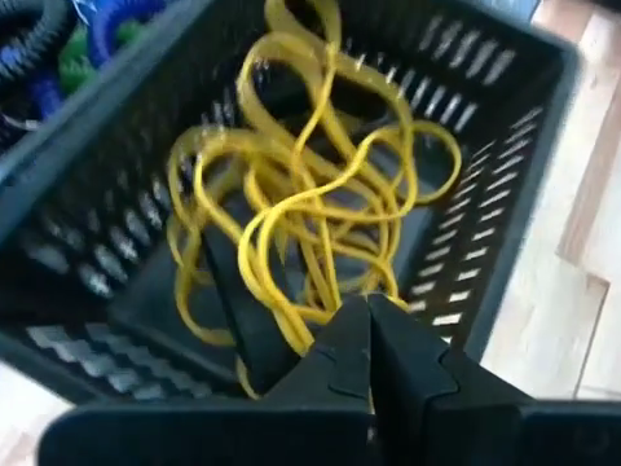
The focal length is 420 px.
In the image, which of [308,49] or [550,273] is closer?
[308,49]

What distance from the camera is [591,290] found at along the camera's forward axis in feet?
0.944

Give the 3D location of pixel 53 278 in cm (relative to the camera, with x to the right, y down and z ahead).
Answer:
(-7.3, 1.3, 12.1)

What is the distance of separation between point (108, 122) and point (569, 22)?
0.443m

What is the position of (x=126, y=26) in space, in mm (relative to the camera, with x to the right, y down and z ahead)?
(-73, -82, 170)

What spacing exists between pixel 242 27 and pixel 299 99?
0.102 feet

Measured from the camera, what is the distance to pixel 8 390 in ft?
0.877

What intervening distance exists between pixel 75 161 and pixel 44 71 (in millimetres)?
62

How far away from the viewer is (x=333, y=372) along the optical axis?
0.213 feet

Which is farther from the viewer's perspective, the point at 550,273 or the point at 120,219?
the point at 550,273

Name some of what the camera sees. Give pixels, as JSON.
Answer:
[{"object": "mesh bin", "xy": [520, 154]}]

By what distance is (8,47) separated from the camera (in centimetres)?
15.0

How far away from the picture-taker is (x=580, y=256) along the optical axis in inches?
11.71

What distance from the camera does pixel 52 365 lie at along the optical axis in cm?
9.7

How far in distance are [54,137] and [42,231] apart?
25 mm

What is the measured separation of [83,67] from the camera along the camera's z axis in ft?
0.541

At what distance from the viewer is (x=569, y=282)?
11.42 inches
